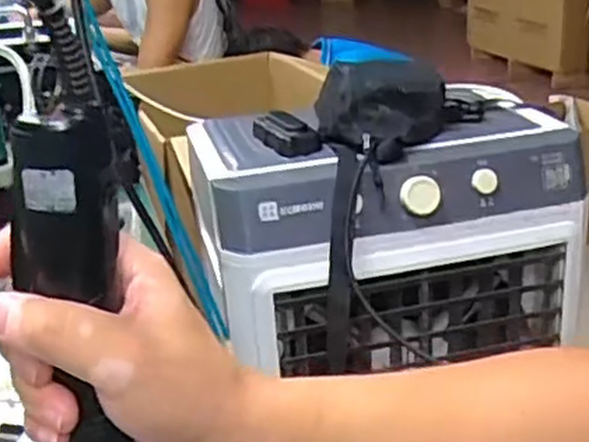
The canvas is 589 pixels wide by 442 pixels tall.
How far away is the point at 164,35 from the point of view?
176.8 cm

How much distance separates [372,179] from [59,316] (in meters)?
0.533

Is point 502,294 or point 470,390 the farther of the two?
point 502,294

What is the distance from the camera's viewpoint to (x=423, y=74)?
3.002ft

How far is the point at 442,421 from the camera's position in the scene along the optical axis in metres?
0.375

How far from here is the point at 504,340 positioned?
88.9cm

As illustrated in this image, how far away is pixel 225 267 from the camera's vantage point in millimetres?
805

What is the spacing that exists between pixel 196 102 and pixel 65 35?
4.677 ft

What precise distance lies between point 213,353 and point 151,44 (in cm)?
153.0

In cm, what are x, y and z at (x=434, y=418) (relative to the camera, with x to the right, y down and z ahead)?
(6.6, 9.4, 37.6)

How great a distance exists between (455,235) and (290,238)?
0.580 ft

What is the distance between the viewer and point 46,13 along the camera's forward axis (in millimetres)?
293

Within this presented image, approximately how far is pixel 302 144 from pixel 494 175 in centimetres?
20.3

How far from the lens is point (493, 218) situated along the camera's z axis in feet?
2.761

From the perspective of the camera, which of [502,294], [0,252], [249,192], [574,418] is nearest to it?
[0,252]

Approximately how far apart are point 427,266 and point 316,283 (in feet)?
0.393

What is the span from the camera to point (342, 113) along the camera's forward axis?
0.854 meters

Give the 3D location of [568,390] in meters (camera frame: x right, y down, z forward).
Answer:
(0.132, 0.082, 0.384)

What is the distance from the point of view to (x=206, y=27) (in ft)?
5.746

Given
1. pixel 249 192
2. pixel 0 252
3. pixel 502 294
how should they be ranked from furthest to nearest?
pixel 502 294 > pixel 249 192 > pixel 0 252

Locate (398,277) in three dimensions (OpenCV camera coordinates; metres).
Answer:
(0.108, 0.059, 0.831)

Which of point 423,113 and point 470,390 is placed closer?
point 470,390

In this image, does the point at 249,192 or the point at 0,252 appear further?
the point at 249,192
